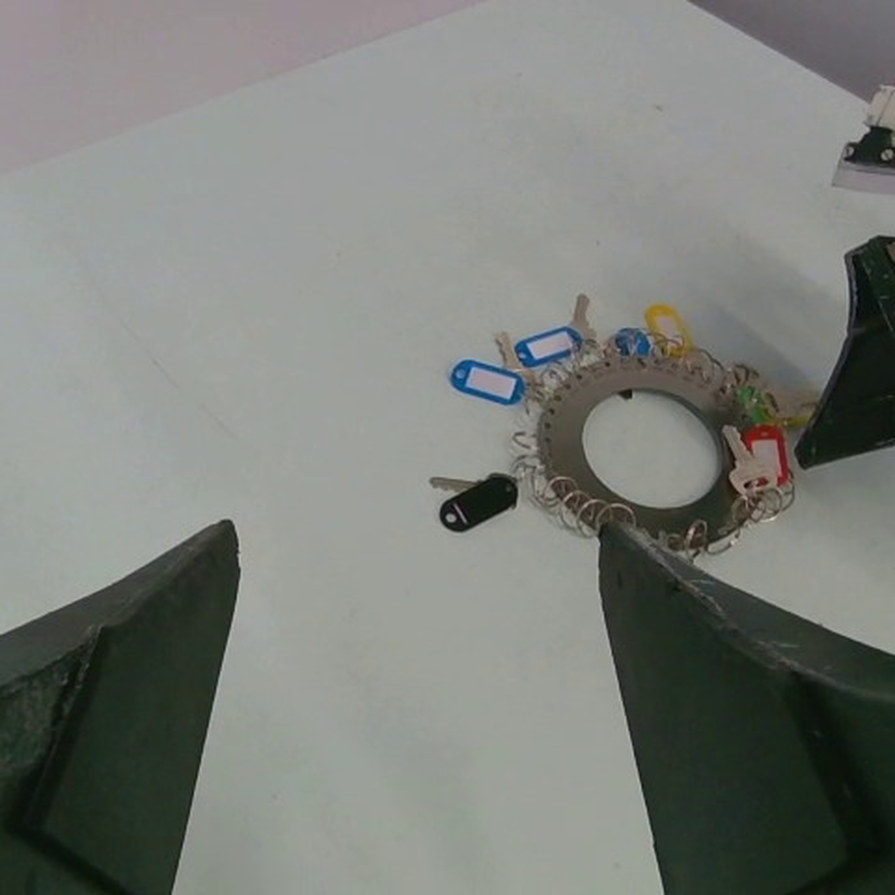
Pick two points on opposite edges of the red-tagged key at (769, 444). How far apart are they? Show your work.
True size: about 3.1 cm
Edge pixels: (754, 427), (789, 466)
Size in pixels = sqrt((789 - 754)^2 + (466 - 427)^2) = 52 px
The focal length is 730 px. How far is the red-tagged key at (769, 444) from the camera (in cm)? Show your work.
Distance = focal length * true size / size in pixels = 730 * 3.1 / 52 = 43.5 cm
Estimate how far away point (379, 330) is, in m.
0.503
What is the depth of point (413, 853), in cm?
33.1
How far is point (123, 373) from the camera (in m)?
0.475
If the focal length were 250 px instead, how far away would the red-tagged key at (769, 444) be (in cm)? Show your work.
Distance = focal length * true size / size in pixels = 250 * 3.1 / 52 = 14.9 cm
